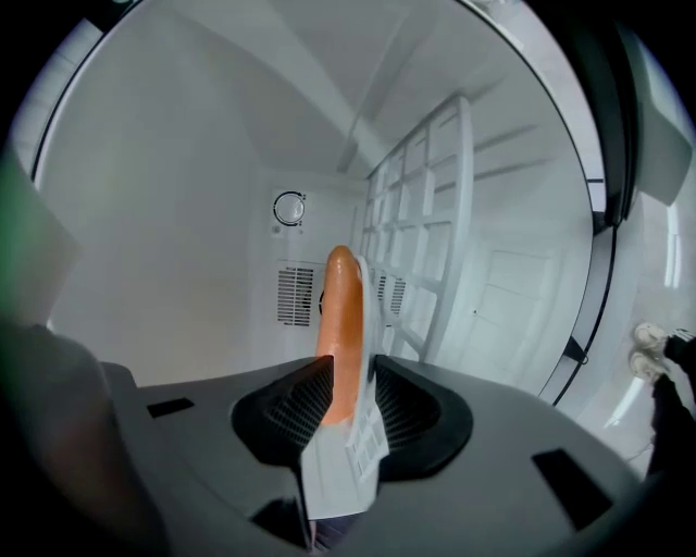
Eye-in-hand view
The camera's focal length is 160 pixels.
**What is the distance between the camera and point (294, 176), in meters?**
I'd say 0.182 meters.

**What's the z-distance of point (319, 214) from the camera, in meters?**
0.203 meters.

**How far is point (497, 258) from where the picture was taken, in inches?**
About 9.1 inches from the camera.

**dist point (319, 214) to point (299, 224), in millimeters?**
I get 28 millimeters.

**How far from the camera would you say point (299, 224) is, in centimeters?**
The depth is 20.1 centimeters.

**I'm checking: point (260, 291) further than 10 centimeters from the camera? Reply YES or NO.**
YES

